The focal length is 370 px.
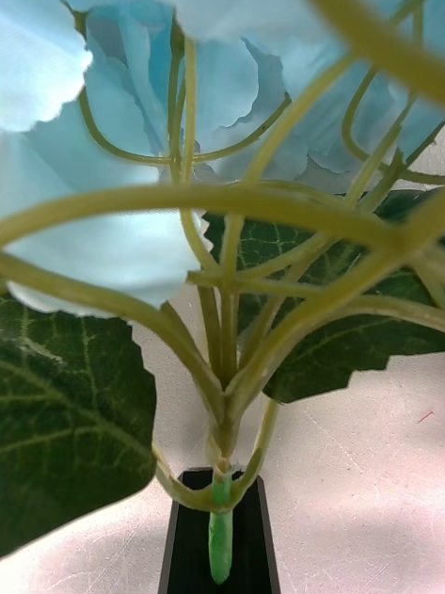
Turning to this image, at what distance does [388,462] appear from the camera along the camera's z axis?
0.11m

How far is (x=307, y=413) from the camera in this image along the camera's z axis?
103 millimetres

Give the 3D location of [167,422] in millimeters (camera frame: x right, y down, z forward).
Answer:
(-14, 32, 95)

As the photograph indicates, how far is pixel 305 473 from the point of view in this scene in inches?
4.18

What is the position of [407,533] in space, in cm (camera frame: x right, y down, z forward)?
(5.8, 7.4, 11.4)

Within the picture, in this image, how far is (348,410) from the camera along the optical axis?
0.344 feet

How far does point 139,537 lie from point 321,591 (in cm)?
6.0

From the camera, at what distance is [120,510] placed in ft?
0.33

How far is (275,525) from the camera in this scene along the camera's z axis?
0.353 feet

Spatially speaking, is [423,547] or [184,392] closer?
[184,392]

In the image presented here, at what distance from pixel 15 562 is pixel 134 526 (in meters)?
0.03

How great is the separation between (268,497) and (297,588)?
1.34 inches

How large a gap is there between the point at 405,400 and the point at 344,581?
61 millimetres

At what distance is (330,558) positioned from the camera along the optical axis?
0.11 metres

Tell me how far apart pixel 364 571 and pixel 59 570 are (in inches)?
3.60

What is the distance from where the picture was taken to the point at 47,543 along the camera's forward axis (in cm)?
10.0

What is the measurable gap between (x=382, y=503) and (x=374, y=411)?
1.20 inches

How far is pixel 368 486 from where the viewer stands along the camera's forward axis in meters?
0.11

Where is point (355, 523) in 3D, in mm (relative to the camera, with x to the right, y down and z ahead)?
(40, 69, 111)
